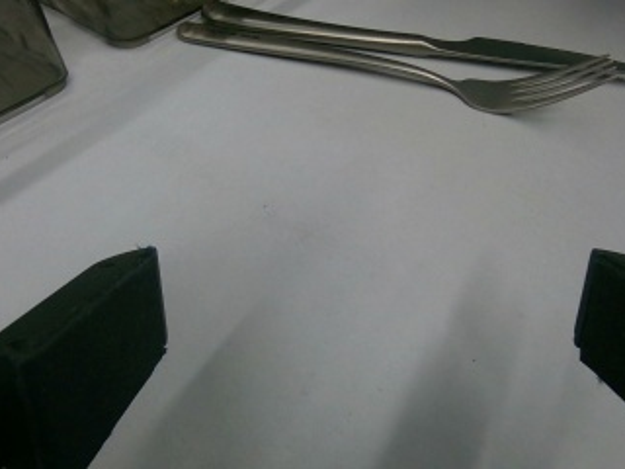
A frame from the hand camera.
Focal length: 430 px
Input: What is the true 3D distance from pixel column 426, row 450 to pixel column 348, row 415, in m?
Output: 0.021 metres
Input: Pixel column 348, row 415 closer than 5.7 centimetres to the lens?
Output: No
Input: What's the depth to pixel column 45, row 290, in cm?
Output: 12.2 centimetres
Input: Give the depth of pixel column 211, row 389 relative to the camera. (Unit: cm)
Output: 11.0 centimetres
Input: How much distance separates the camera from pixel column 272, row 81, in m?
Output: 0.185 metres
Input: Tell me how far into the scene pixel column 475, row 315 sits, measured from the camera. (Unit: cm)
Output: 12.8 centimetres
